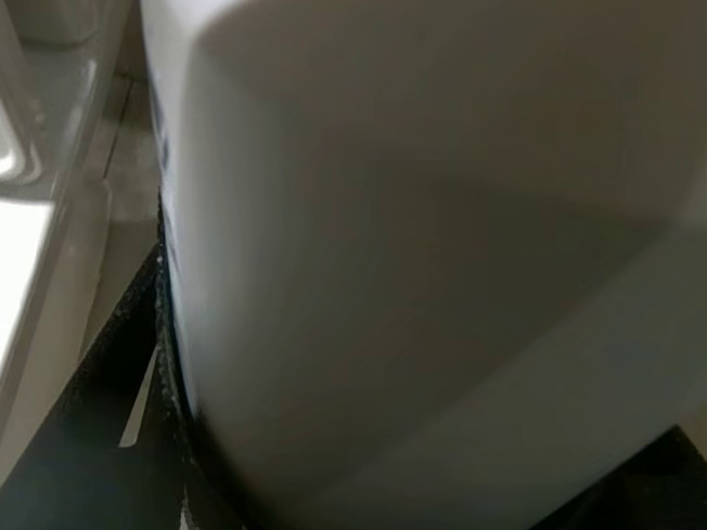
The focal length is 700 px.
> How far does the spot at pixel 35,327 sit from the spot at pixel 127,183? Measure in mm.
436 millimeters or so.
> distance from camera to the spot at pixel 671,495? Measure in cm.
Around 7.9 centimeters.
